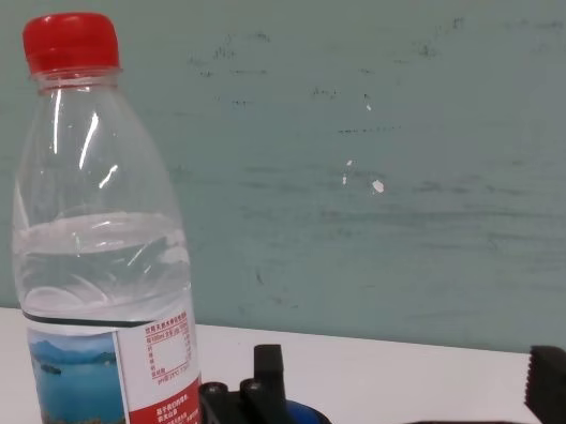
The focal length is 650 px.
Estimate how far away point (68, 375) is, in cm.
22.3
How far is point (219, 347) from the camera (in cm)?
53.4
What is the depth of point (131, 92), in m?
0.554
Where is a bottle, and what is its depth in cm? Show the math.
Position in the image: (101, 254)
Endpoints: (15, 276), (188, 257)
Span in pixels = sqrt((188 - 15)**2 + (276 - 257)**2) = 174 px
True span ~ 6.1 cm
Distance from the camera = focal length * true span / span in pixels = 650 * 6.1 / 174 = 22.8 cm
